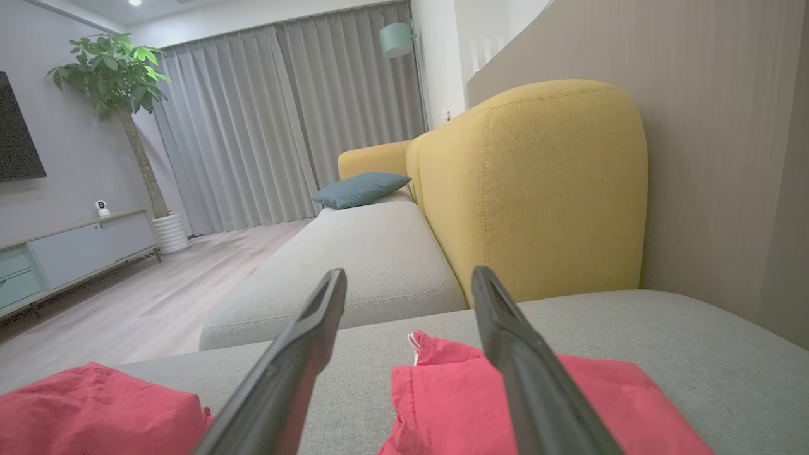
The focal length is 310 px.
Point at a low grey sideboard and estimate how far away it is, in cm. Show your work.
Location: (54, 258)
Endpoints: (60, 230), (79, 281)
Span in pixels = sqrt((79 - 60)^2 + (281 - 230)^2) = 54 px
Actual span ≈ 36.0 cm
Distance from the camera = focal length * actual span / span in pixels = 310 * 36.0 / 54 = 206.7 cm
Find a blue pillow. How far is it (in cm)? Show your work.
Location: (355, 191)
Endpoints: (319, 203), (405, 176)
Span in pixels = sqrt((405 - 319)^2 + (203 - 176)^2) = 90 px
Actual span ≈ 51.6 cm
Distance from the camera = focal length * actual span / span in pixels = 310 * 51.6 / 90 = 177.7 cm
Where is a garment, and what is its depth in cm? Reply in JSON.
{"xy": [447, 390], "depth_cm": 23.4}
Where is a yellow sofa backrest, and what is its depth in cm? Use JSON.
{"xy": [529, 169], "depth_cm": 48.7}
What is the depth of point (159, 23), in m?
3.142
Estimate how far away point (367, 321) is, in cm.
60.1
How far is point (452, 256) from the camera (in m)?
0.753
